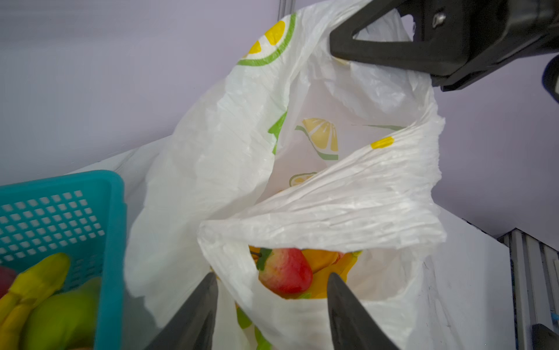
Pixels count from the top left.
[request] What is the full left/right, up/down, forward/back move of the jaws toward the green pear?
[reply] For the jaws to reach the green pear, they need to travel 19.7 cm to the left, 11.2 cm down and 4.5 cm forward.
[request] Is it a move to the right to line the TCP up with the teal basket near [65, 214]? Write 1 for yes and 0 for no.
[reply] 0
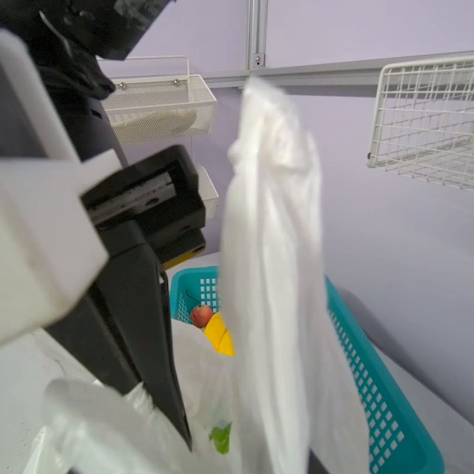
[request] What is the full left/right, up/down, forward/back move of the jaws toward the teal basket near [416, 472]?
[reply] For the jaws to reach the teal basket, they need to travel 19.1 cm to the right, 17.5 cm down and 9.0 cm forward.
